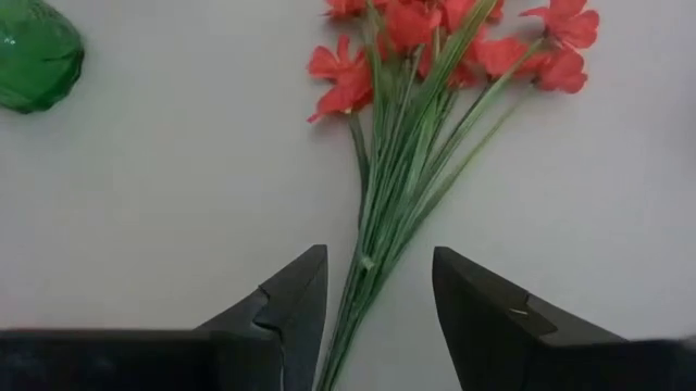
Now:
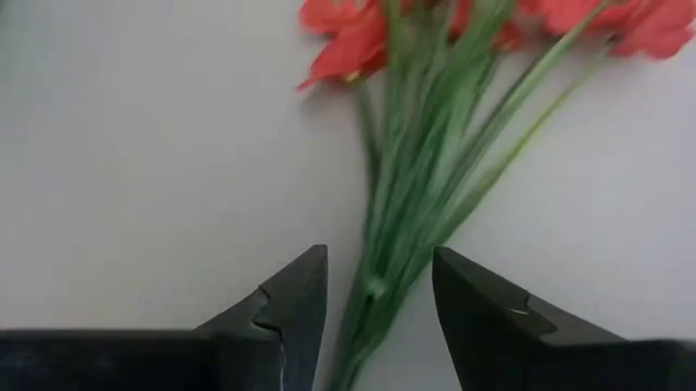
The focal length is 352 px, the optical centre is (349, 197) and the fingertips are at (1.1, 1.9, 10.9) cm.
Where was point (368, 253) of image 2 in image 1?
[361, 239]
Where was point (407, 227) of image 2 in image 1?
[388, 219]
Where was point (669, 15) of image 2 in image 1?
[568, 65]
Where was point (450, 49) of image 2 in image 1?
[418, 89]
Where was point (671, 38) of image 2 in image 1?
[573, 79]
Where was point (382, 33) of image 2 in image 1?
[368, 78]
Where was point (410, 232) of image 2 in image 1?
[391, 222]
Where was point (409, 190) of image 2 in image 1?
[389, 193]
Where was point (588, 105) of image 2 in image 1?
[521, 127]
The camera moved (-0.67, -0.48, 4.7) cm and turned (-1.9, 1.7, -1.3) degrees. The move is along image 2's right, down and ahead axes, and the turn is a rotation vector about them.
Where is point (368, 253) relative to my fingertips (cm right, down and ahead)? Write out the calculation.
In image 1: (361, 239)
Lens distortion: small
Without the rotation = (361, 239) rotated by (1.9, -1.7, 1.3) degrees = (350, 227)
Parallax in y = 227 - 253 = -26 px
Pixels from centre = 227 - 197 = 30 px
Depth = (focal length × move down - pixels from centre × move ahead) / parallax = (352 × (-0.48) - 30 × 4.7) / (-26) = (-168.96 - 141) / (-26) = -309.96 / (-26) = 11.9 cm
Right of the camera = (x - centre x) × depth / focal length = (368 - 349) × 11.9 / 352 = 0.6 cm
Down from the camera = (y - centre y) × depth / focal length = (253 - 197) × 11.9 / 352 = 1.9 cm
From the fingertips = (right, down, depth) - fingertips = (0.6, 1.9, 11.9) - (1.1, 1.9, 10.9) = (-0.5, 0.0, 1.0) cm
Would the fingertips close on that exact spot? maybe
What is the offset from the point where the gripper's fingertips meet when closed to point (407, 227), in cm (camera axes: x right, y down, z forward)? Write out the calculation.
In image 1: (388, 219)
Lens distortion: small
Without the rotation = (388, 219) rotated by (1.9, -1.7, 1.3) degrees = (377, 208)
Parallax in x = 377 - 407 = -30 px
Pixels from centre = 377 - 349 = 28 px
Depth = (focal length × move right - pixels from centre × move ahead) / parallax = (352 × (-0.67) - 28 × 4.7) / (-30) = (-235.84 - 131.6) / (-30) = -367.44 / (-30) = 12.2 cm
Right of the camera = (x - centre x) × depth / focal length = (407 - 349) × 12.2 / 352 = 2.0 cm
Down from the camera = (y - centre y) × depth / focal length = (227 - 197) × 12.2 / 352 = 1.0 cm
From the fingertips = (right, down, depth) - fingertips = (2.0, 1.0, 12.2) - (1.1, 1.9, 10.9) = (0.9, -0.9, 1.3) cm
Would the fingertips close on that exact spot? no
